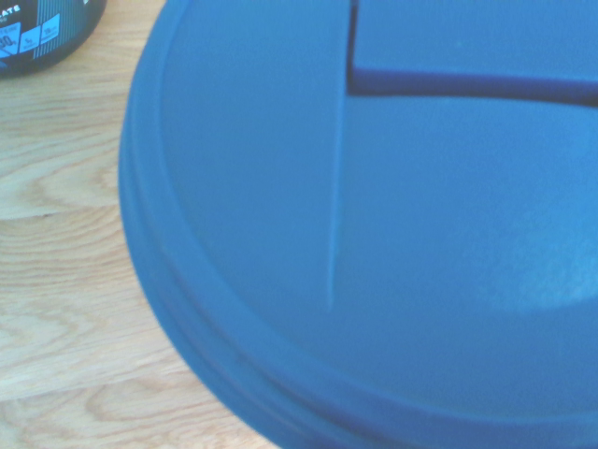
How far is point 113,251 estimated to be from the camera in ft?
1.03

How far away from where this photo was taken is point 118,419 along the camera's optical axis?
0.28 m

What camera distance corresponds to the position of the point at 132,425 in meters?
0.28

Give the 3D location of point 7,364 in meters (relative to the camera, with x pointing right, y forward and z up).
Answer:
(-0.149, 0.290, -0.074)

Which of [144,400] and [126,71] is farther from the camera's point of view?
[126,71]

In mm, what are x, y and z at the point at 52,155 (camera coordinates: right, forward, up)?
(-148, 341, 38)

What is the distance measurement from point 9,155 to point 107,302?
4.54 inches

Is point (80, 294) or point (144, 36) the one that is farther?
point (144, 36)

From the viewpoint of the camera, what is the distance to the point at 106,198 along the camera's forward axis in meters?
0.33

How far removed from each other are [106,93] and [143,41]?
0.05 meters

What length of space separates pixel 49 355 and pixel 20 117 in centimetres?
15.3

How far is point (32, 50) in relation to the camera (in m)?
0.34

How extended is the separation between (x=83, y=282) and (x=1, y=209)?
2.75 inches

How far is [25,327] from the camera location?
0.30 m

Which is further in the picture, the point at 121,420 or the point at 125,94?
the point at 125,94

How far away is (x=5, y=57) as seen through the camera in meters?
0.34

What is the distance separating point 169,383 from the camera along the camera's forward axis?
284mm

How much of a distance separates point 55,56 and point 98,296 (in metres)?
0.16

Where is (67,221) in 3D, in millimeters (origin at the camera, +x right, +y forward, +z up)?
(-131, 323, -1)

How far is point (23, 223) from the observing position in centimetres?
32.2
